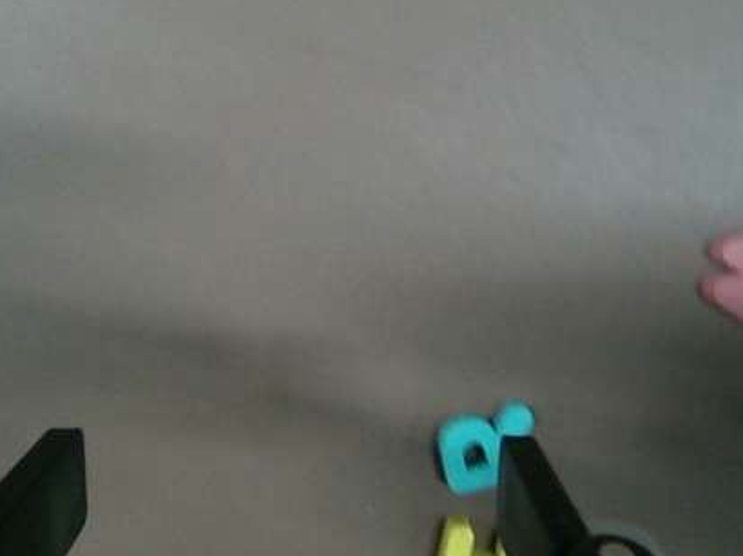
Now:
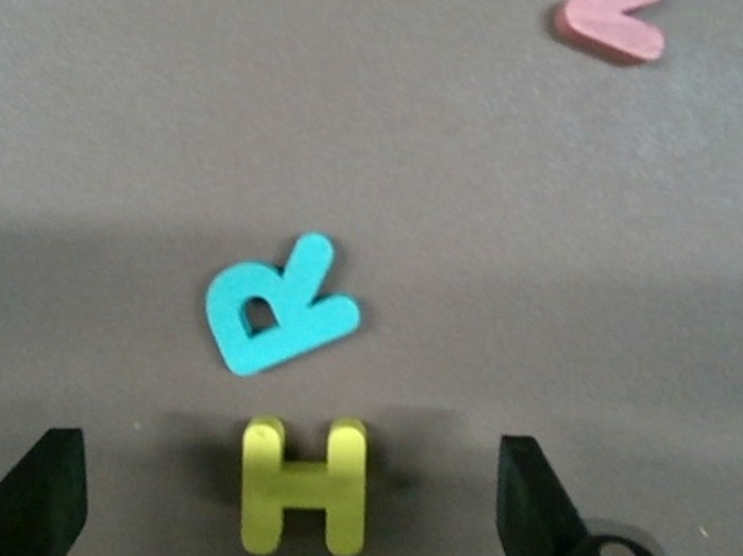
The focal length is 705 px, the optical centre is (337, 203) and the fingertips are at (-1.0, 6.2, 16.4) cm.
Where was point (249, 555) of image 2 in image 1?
out of view
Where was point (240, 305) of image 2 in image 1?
[463, 445]
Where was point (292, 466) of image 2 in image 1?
[476, 554]
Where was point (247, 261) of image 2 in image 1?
[468, 412]
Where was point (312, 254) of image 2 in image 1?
[514, 415]
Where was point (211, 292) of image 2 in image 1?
[447, 436]
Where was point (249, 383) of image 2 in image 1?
[462, 500]
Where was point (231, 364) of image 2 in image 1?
[452, 486]
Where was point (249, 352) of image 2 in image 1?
[466, 479]
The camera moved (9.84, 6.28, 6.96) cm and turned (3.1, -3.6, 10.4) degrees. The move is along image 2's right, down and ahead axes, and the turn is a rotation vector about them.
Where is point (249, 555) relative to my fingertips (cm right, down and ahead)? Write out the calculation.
Same point in image 1: out of view, so can't triangulate
Estimated depth ≈ 17.4 cm
Right of the camera = (x − centre x) × depth / focal length = (249 − 337) × 17.4 / 705 = -2.2 cm
Down from the camera = (y − centre y) × depth / focal length = (555 − 203) × 17.4 / 705 = 8.7 cm
Offset = (right, down, depth) − fingertips = (-2.2, 8.7, 17.4) − (-1.0, 6.2, 16.4) = (-1.2, 2.5, 1.0) cm
Would the fingertips close on that exact spot? no
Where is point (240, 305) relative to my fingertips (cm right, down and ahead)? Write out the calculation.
Same point in image 1: (463, 445)
Lens distortion: small
Without the rotation = (463, 445) rotated by (-3.1, 3.6, -10.4) degrees = (559, 460)
Parallax in x = 559 − 240 = 319 px
Pixels from centre = 559 − 337 = 222 px
Depth = (focal length × move right − pixels from centre × move ahead) / parallax = (705 × 9.84 − 222 × 6.96) / 319 = (6937.2 − 1545.12) / 319 = 5392.08 / 319 = 16.9 cm
Right of the camera = (x − centre x) × depth / focal length = (240 − 337) × 16.9 / 705 = -2.3 cm
Down from the camera = (y − centre y) × depth / focal length = (305 − 203) × 16.9 / 705 = 2.4 cm
Offset = (right, down, depth) − fingertips = (-2.3, 2.4, 16.9) − (-1.0, 6.2, 16.4) = (-1.3, -3.8, 0.5) cm
Would the fingertips close on that exact spot? no
